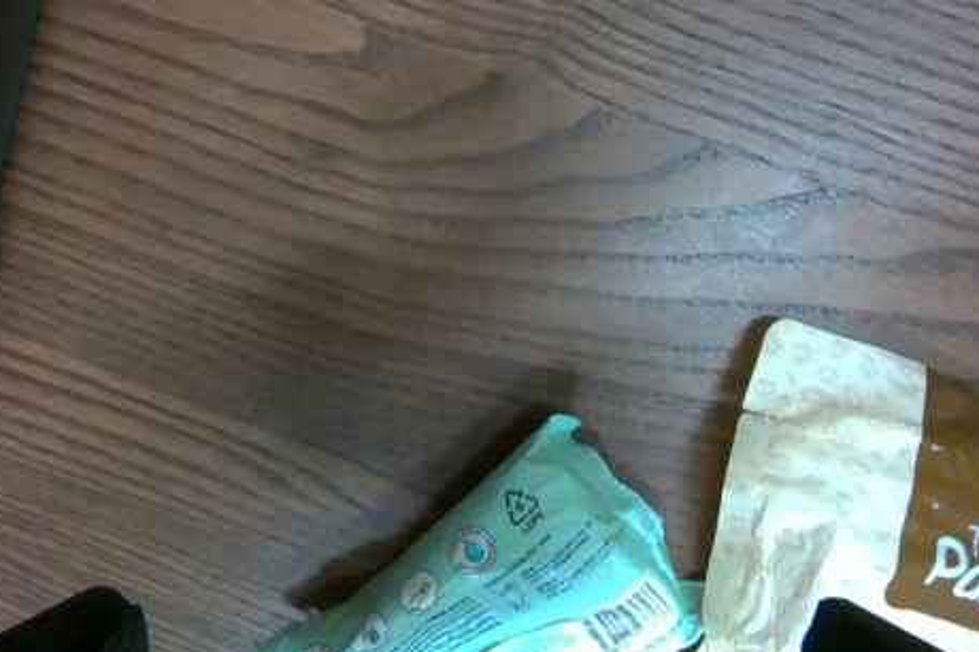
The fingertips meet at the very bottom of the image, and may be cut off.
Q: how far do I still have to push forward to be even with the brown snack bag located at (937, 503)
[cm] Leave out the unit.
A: 7
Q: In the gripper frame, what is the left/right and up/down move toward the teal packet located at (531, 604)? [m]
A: right by 0.02; down by 0.07
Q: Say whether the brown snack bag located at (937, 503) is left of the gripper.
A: No.
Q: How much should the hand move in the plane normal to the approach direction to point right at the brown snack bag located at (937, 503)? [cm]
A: right by 12; down by 3
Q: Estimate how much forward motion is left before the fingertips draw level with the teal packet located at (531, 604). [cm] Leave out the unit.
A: 8
